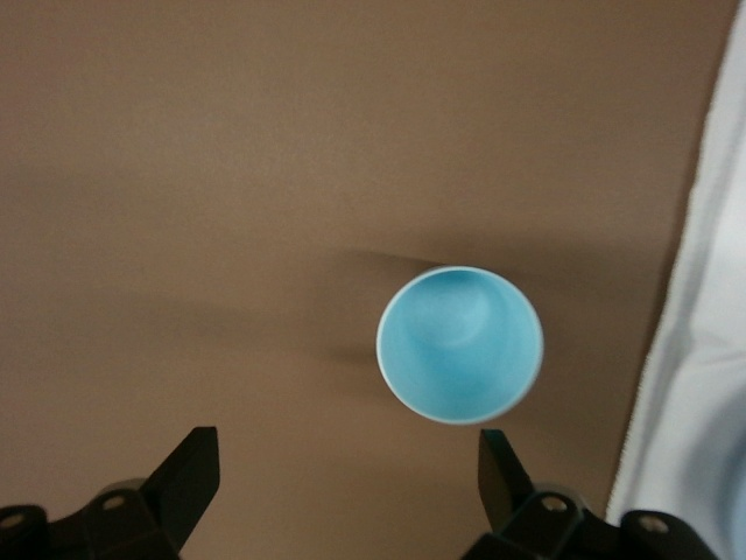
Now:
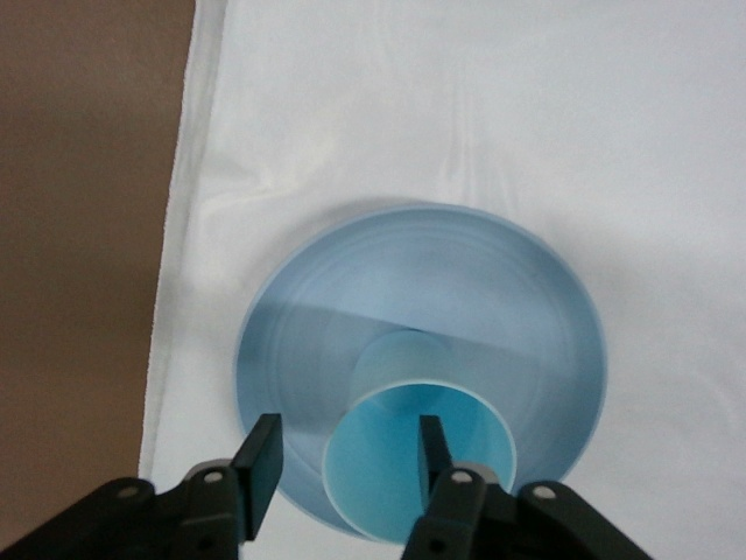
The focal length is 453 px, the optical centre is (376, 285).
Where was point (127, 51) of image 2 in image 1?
[627, 257]
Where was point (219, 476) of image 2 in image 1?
on the gripper
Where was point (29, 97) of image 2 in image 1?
[545, 298]
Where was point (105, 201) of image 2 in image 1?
[595, 371]
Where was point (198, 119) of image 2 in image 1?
[681, 302]
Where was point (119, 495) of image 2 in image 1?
on the gripper
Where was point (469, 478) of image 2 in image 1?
on the gripper
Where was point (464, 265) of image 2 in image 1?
out of view
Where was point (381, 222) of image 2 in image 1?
out of view
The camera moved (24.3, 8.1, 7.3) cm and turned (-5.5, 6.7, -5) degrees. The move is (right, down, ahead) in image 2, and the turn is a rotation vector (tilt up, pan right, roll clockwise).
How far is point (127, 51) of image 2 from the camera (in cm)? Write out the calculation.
Match in image 1: (627, 257)
Lens distortion: small
Corrected for the turn = (627, 257) rotated by (5.5, -6.7, 5) degrees = (567, 235)
Shift in x = 567 - 127 = 440 px
Pixels from centre = 567 - 376 = 191 px
Depth = (focal length · move right - pixels from centre · move ahead) / shift = (453 · 24.3 - 191 · 7.3) / 440 = (11007.9 - 1394.3) / 440 = 9613.6 / 440 = 21.8 cm
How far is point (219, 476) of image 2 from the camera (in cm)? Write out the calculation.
Match in image 1: it moves with the camera, so can't triangulate
Depth ≈ 11.5 cm
